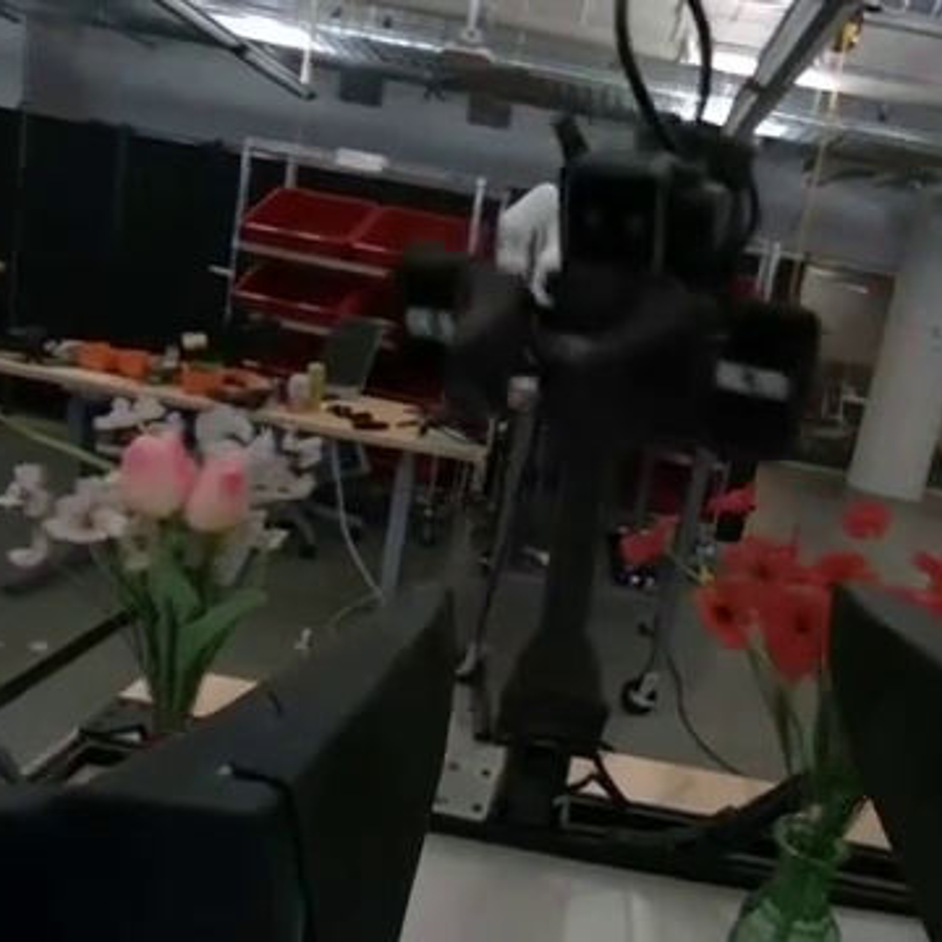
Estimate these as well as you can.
Once the photo is flipped top to bottom, which side of the frame holds the green vase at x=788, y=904, right or left?
Right
If the right half of the photo were blacked out, could you still see the green vase?
No
